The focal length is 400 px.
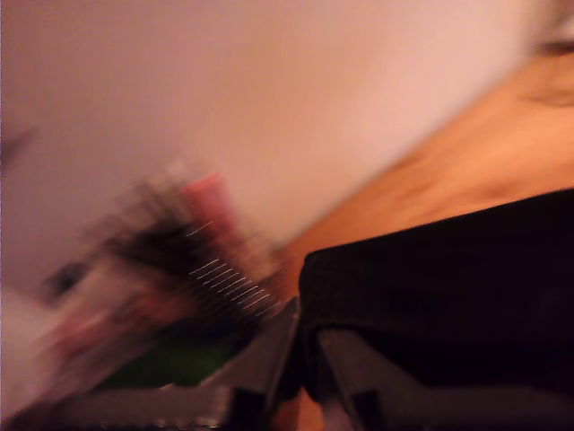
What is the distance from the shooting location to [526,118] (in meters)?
0.539

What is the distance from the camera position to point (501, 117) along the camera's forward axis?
571 mm

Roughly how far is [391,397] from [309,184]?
616 mm

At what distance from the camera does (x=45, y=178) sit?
22.56 inches

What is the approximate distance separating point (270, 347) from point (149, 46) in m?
0.504

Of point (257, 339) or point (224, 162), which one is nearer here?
point (257, 339)

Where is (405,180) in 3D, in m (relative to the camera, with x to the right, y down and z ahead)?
(0.168, -0.068, 0.629)

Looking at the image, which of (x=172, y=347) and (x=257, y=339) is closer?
(x=257, y=339)

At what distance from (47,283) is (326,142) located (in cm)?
51.9

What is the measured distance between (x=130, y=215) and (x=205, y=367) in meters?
0.253

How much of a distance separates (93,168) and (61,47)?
0.163 metres

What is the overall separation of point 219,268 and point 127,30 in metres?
0.332

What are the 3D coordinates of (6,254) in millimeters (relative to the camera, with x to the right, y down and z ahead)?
(-454, 48, 637)

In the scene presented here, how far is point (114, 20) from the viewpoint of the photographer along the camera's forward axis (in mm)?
476

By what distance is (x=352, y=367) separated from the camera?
0.086 m

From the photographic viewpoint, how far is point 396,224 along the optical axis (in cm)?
58.5

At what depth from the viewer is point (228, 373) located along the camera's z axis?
84 millimetres

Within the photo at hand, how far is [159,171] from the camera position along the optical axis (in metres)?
0.600

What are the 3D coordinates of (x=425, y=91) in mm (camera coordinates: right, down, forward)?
(190, -197, 604)

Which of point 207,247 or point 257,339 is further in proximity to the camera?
point 207,247

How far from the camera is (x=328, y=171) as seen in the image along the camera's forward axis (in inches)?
25.88
